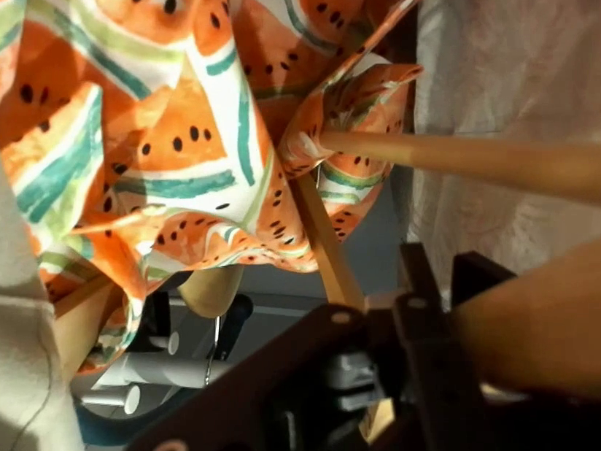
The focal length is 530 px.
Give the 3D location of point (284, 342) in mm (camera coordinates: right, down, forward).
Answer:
(-3, 24, 112)

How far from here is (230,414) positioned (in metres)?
0.092

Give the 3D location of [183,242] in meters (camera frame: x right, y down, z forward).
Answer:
(-0.059, 0.009, 0.276)

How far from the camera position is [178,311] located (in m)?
0.470

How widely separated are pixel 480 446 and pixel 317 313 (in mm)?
55

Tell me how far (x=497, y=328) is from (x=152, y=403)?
39.0 cm

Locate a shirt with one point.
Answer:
[169, 98]

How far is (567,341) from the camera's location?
0.287 feet

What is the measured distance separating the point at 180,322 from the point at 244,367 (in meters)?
0.379

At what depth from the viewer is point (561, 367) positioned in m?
0.090

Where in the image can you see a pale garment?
(526, 62)

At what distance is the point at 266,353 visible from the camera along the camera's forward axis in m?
0.109

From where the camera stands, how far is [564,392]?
0.288ft

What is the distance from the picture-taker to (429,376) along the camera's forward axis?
91 mm

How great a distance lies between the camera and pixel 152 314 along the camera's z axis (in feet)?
1.405
